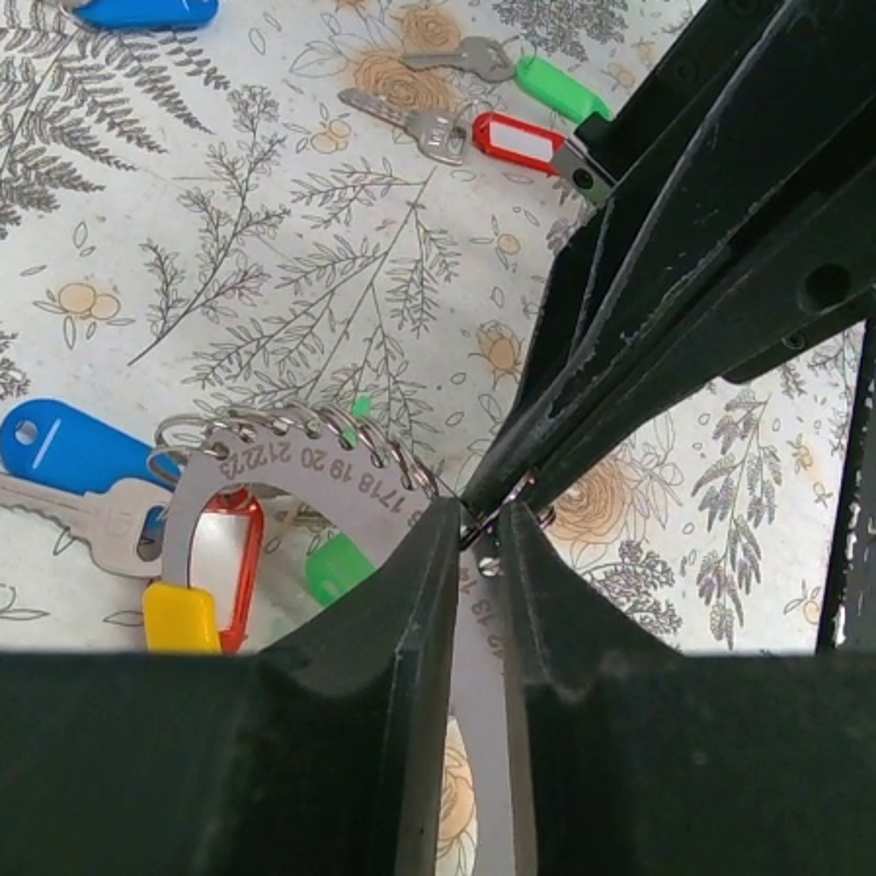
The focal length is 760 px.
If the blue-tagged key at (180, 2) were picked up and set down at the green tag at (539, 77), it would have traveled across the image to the right.
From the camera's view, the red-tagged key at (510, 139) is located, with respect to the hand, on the right.
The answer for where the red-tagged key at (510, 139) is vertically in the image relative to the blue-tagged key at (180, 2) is down.
